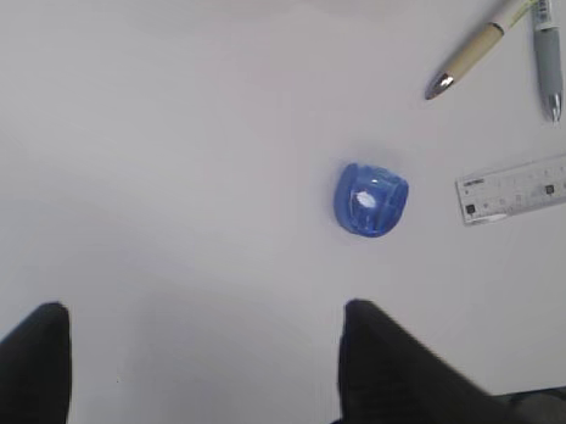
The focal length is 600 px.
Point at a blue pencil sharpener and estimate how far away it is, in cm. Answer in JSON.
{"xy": [371, 194], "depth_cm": 33.9}
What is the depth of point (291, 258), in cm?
35.4
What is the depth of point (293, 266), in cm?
35.5
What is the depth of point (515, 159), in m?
0.37
